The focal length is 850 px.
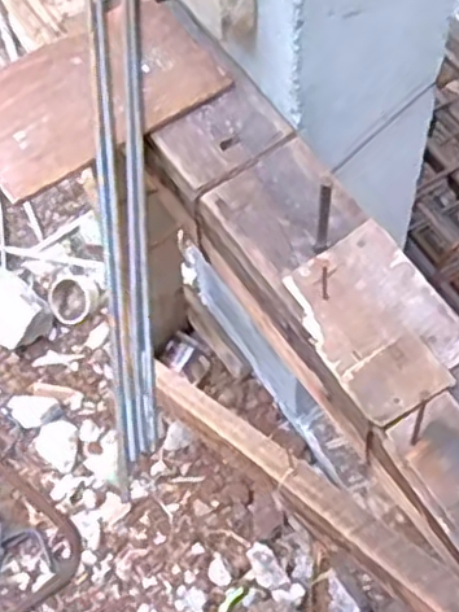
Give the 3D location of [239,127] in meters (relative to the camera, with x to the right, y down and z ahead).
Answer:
(0.010, -0.166, 0.810)

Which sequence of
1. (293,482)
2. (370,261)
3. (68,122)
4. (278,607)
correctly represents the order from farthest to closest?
(278,607) → (293,482) → (68,122) → (370,261)

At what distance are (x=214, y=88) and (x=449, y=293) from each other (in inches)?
19.24

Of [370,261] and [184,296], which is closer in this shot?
[370,261]

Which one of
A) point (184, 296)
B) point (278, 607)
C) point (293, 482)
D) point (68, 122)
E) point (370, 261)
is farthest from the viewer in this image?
point (184, 296)

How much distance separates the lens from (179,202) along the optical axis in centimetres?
86.1

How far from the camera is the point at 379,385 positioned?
2.214 ft

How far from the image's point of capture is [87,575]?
1326 mm

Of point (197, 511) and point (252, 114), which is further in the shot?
point (197, 511)

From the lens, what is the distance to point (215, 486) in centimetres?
140.3

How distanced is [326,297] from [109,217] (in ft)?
0.654

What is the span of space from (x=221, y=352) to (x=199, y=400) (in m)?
0.331

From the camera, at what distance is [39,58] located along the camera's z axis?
853 mm

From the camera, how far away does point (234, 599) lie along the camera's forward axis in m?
1.287

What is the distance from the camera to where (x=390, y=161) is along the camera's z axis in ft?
3.190

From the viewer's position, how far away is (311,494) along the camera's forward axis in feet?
2.783

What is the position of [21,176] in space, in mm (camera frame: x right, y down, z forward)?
(-185, -114, 779)

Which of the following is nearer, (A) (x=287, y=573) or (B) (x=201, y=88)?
(B) (x=201, y=88)

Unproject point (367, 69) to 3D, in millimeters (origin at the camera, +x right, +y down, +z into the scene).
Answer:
(130, -221, 808)

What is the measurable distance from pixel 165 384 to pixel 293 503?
395 mm

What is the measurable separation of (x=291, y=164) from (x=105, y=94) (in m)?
0.188

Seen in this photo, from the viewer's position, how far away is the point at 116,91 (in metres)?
0.818

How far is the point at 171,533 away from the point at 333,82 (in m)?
0.832
